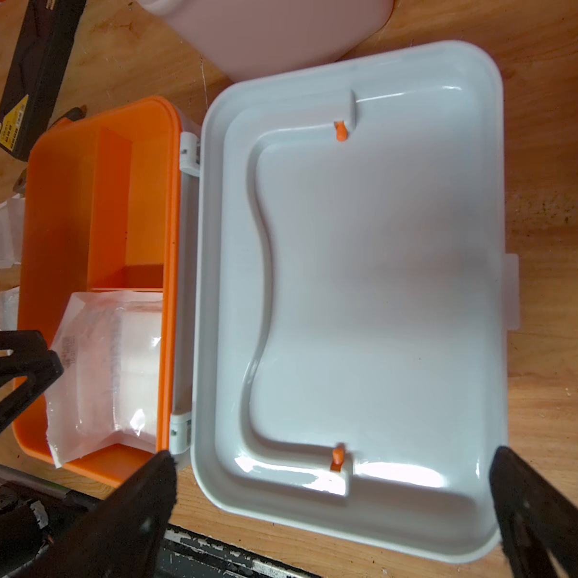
**In the photo, does the lid at (359, 273) appear to the left of the hand?**
No

**Along the approach axis only, how far from the fingertips to the lid at (359, 273)? A rough figure will do.**
102 millimeters

**If the hand keeps moving straight where it points, how far until the fingertips are level with the orange tray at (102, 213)? A rough figure will do.**
166 millimeters

